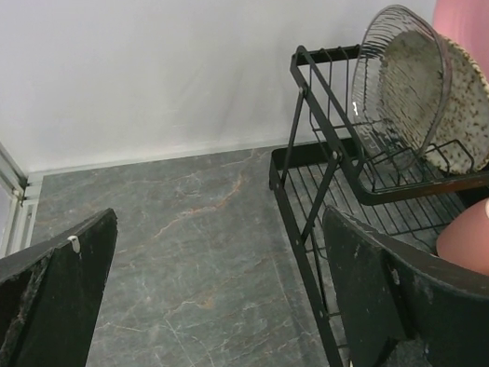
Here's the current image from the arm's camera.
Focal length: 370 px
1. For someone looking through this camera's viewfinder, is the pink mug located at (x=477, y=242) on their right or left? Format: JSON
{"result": "right"}
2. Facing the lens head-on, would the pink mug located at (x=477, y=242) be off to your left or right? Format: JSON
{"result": "left"}
